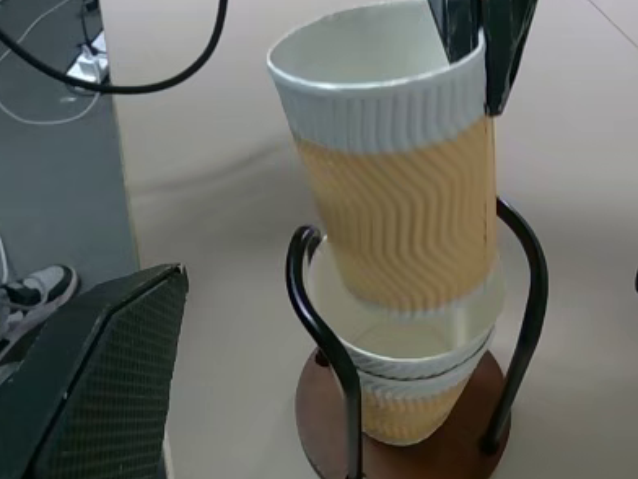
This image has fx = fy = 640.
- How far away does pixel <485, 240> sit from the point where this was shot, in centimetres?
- 20.6 cm
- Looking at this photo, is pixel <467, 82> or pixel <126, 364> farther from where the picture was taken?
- pixel <467, 82>
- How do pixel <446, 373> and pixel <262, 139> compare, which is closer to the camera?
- pixel <446, 373>
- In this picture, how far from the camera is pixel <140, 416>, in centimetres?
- 8.3 cm
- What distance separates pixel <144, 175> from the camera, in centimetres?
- 43.1 cm
